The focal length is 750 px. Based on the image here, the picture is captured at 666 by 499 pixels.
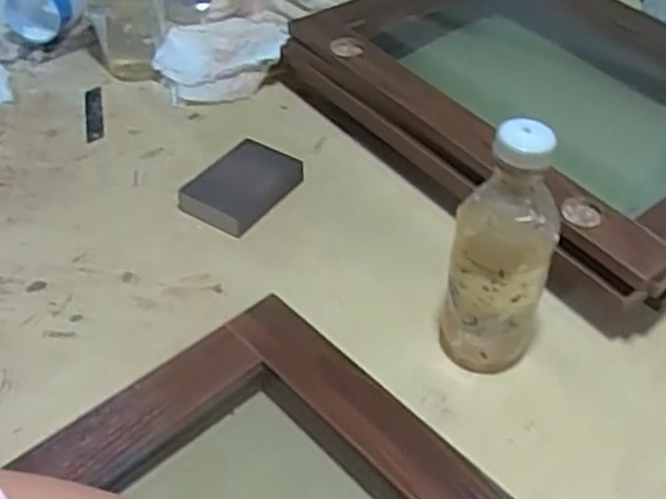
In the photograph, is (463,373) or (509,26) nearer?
(463,373)

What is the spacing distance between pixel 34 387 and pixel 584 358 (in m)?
0.425

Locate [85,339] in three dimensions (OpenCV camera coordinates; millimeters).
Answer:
(-192, 70, 643)

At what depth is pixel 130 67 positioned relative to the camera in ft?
2.983

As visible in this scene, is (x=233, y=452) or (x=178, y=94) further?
(x=178, y=94)

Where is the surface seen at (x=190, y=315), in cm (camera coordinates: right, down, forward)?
(-11.4, 5.3, 65.7)

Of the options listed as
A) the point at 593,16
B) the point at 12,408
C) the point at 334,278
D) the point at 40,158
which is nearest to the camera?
the point at 12,408

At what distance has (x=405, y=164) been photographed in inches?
30.30

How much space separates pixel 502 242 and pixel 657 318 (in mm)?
219

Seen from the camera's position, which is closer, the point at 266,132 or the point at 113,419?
the point at 113,419

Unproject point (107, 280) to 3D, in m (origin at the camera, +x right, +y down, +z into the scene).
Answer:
(-0.187, 0.025, 0.683)

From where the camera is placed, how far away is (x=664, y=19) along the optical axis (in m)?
0.854

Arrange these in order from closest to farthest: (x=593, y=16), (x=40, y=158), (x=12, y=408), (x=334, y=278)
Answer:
(x=12, y=408) < (x=334, y=278) < (x=40, y=158) < (x=593, y=16)

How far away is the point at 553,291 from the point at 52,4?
737 millimetres

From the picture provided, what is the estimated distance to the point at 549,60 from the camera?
3.436 feet

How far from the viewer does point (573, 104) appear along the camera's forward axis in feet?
3.717

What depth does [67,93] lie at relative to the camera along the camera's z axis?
89.6 cm

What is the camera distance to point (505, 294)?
0.525m

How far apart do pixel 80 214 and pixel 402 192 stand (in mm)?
305

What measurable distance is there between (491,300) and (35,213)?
0.449m

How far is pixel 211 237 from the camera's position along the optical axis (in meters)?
0.719

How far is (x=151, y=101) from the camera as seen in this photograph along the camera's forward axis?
876 mm

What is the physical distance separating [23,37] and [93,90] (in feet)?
0.591
